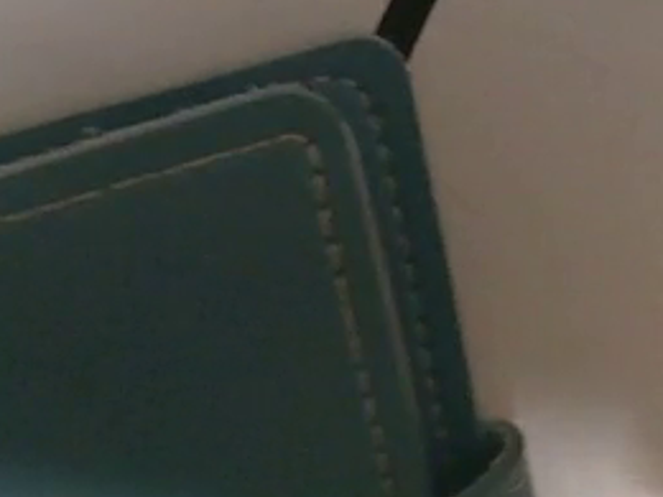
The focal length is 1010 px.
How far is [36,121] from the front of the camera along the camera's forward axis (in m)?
0.09

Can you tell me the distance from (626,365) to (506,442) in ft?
0.06

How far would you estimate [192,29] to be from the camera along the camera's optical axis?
0.09 m

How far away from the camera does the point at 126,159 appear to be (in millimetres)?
79

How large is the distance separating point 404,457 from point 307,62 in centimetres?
3.6

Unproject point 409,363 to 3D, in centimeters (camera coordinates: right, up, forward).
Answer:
(0.7, -1.0, 9.1)

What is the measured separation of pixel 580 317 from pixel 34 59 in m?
0.06

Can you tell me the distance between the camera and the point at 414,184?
9.1 centimetres

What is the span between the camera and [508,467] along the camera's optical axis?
0.312ft

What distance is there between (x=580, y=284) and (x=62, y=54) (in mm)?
55

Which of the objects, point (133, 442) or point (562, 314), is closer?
point (133, 442)

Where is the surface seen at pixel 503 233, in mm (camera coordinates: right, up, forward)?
(16, 1, 102)

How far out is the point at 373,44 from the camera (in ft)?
0.30

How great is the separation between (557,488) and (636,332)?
2.0cm

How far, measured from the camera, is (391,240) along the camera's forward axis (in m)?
0.09

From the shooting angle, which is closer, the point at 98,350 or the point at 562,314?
the point at 98,350

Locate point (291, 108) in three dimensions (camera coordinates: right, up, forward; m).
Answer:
(-0.003, 0.011, 0.081)

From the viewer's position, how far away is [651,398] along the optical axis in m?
0.11

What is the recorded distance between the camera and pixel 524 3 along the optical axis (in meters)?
0.09

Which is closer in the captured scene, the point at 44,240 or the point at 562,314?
the point at 44,240
